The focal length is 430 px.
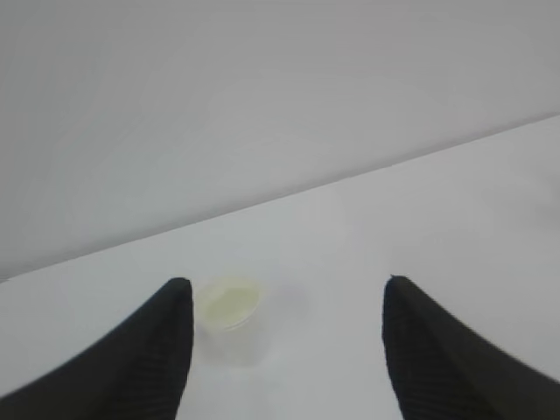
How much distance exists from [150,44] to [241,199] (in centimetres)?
28.5

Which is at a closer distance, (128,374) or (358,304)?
(128,374)

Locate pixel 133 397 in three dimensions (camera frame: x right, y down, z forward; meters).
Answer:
(-0.027, 0.037, 0.079)

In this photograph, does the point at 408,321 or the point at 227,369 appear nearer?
the point at 408,321

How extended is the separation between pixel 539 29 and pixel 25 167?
764 millimetres

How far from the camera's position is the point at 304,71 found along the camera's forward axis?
59.6cm

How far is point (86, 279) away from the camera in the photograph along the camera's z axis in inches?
24.17

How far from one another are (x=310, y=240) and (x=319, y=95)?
0.210 metres

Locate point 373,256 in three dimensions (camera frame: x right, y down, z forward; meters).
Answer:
(0.122, 0.080, 0.562)

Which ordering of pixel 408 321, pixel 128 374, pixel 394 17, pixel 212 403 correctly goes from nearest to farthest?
1. pixel 128 374
2. pixel 408 321
3. pixel 212 403
4. pixel 394 17

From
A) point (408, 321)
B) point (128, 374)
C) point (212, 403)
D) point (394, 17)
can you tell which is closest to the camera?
point (128, 374)

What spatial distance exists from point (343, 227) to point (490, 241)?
0.616 ft

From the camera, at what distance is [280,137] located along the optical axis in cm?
65.7

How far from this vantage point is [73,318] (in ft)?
1.842

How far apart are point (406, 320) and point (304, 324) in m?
0.415

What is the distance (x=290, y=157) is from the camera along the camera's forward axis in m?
0.686

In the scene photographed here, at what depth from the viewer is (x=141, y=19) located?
0.500m

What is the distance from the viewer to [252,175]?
2.262 ft

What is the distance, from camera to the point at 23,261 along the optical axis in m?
0.682

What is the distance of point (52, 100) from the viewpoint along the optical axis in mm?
534

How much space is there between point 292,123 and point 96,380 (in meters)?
0.593

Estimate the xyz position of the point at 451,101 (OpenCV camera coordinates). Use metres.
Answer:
(0.277, -0.152, 0.697)
